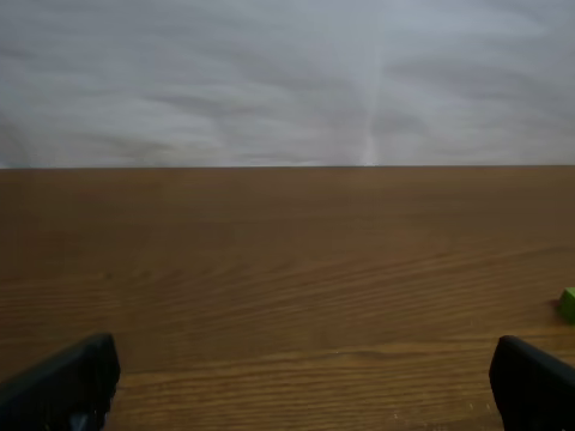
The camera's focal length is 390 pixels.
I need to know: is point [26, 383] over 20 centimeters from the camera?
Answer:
Nope.
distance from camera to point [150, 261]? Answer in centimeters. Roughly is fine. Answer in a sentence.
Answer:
The z-distance from the camera to point [150, 261] is 41 centimeters.
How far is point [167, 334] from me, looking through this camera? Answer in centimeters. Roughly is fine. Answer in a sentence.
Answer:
Point [167, 334] sits 33 centimeters from the camera.
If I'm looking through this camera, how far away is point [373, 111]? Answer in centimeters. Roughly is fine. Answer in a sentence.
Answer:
The z-distance from the camera to point [373, 111] is 64 centimeters.
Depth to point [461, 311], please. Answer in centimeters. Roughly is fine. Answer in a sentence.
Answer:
The distance between the lens and point [461, 311] is 37 centimeters.
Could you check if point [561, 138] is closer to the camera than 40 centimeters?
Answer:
Nope.
